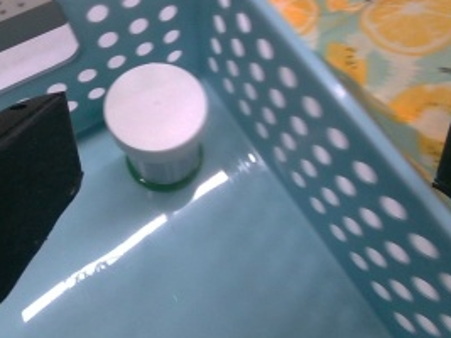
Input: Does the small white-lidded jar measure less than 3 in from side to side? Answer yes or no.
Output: Yes.
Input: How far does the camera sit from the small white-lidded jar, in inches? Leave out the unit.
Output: 5.7
